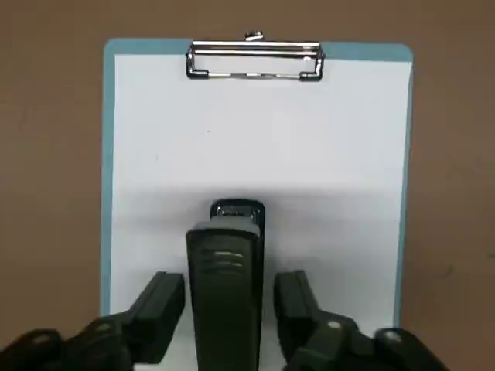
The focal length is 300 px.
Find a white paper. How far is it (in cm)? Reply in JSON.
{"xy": [255, 131], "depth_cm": 21.3}
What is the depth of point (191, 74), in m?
0.208
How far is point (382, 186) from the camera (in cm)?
21.3
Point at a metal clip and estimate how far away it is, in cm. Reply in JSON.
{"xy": [254, 61], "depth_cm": 21.0}
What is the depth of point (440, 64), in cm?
21.0
